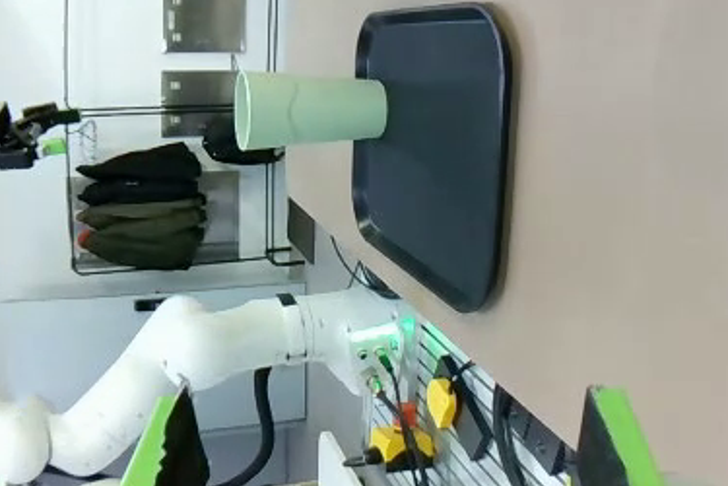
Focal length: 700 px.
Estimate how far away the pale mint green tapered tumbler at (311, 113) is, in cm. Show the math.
True size ≈ 6.8 cm
Edges: (311, 78), (311, 142)
Apparent size = 142 - 78 = 64 px
Distance = focal length · true size / apparent size = 700 · 6.8 / 64 = 74.4 cm
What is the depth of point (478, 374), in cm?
91.1
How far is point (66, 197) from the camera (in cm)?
416.6
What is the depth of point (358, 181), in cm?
85.5
